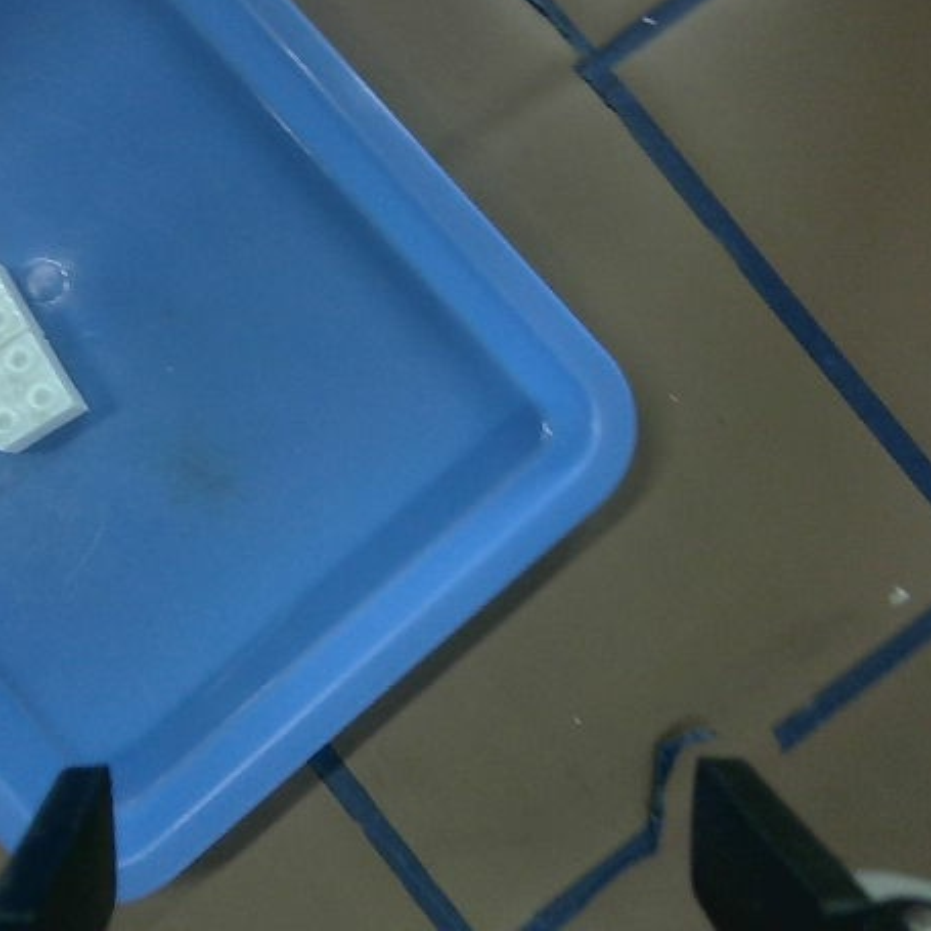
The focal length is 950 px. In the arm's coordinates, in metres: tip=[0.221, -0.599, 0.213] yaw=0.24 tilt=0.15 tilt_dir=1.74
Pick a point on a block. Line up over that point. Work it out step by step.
Block: at (21, 393)
Where the gripper would land: (355, 612)
Gap right in the picture ~ -0.128 m
Gap up in the picture ~ 0.087 m
Picture right, in the arm's axes = (cos(yaw), sin(yaw)) = (cos(0.24), sin(0.24)) = (0.971, 0.238)
Picture up, in the arm's axes = (-sin(yaw), cos(yaw)) = (-0.238, 0.971)
Move = gap right * picture right + gap up * picture up = -0.128 * (0.971, 0.238) + 0.087 * (-0.238, 0.971) = (-0.145, 0.054) m
Goal = tip + move = (0.221, -0.599) + (-0.145, 0.054) = (0.076, -0.545) m
Distance to move = sqrt((-0.145)**2 + 0.054**2) = 0.155 m
Already lined up (within 0.02 m)? 0.155 >= 0.02, so no
